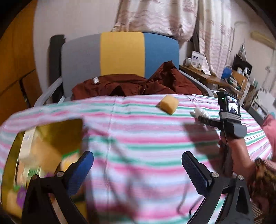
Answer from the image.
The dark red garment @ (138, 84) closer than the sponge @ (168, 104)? Nope
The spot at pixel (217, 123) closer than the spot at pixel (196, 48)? Yep
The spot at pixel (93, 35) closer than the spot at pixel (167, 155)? Nope
